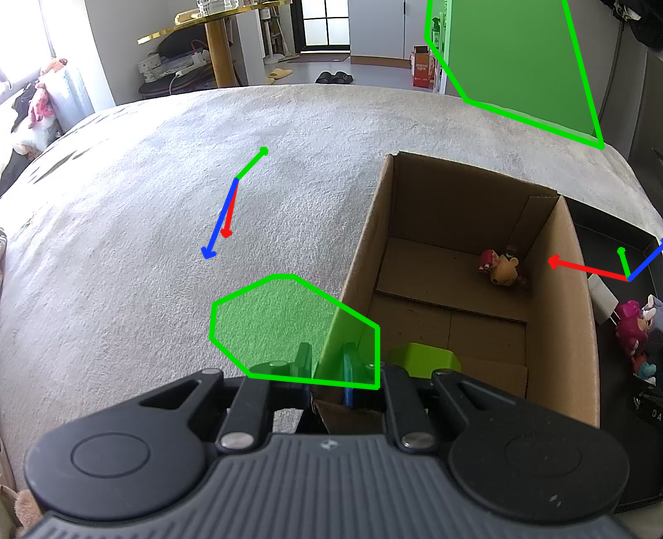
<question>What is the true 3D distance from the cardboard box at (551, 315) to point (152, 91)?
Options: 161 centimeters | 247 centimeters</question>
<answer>161 centimeters</answer>
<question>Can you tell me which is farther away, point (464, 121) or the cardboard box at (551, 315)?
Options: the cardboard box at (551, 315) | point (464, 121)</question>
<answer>point (464, 121)</answer>
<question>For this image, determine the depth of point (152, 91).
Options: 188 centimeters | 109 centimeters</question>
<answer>109 centimeters</answer>
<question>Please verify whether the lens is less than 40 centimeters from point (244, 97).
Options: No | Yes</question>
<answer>No</answer>
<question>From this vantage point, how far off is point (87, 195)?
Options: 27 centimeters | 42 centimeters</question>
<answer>42 centimeters</answer>
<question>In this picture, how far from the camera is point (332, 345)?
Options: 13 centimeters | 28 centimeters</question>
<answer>13 centimeters</answer>
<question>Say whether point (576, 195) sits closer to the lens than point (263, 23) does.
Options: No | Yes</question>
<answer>Yes</answer>
